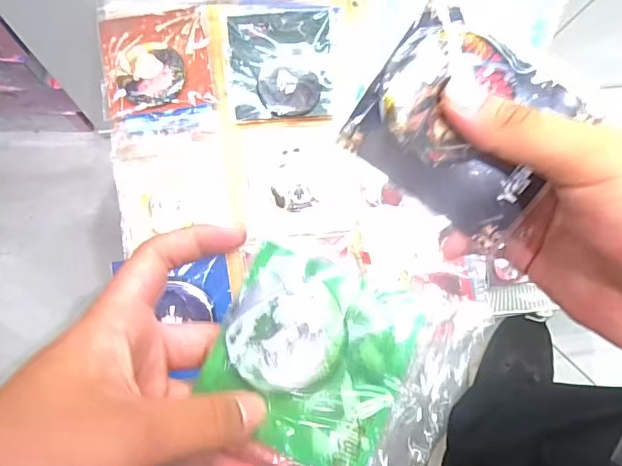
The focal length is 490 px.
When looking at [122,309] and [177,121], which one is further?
[177,121]

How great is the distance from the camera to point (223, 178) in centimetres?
42.2

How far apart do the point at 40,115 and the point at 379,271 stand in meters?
0.55

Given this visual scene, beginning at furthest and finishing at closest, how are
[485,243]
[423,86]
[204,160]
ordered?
[204,160]
[485,243]
[423,86]

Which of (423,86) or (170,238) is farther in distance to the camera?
(170,238)

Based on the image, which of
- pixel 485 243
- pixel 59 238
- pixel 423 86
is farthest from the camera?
pixel 59 238

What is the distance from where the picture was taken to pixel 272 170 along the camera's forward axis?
43.0cm

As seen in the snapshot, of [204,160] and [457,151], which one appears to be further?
[204,160]

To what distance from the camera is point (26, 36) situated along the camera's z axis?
1.578 ft

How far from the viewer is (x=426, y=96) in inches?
8.34

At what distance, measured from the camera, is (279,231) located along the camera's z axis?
428mm

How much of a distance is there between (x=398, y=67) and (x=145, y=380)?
180 millimetres

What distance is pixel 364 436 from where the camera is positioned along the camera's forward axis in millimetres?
211

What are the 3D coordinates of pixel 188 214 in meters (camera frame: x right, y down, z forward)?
(-0.102, -0.015, 0.407)

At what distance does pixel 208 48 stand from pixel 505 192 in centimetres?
31.0

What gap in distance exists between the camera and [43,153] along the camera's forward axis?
74.3 centimetres

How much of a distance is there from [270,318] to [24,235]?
0.61 meters

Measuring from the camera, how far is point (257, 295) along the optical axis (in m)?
0.24

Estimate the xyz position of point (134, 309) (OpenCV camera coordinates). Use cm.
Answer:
(-7.9, 3.4, 21.6)

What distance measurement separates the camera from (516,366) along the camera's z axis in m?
0.66

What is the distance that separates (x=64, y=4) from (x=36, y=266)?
393 millimetres

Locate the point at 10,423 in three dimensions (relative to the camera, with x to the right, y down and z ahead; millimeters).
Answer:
(-108, 69, 173)

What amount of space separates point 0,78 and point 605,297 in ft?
2.11
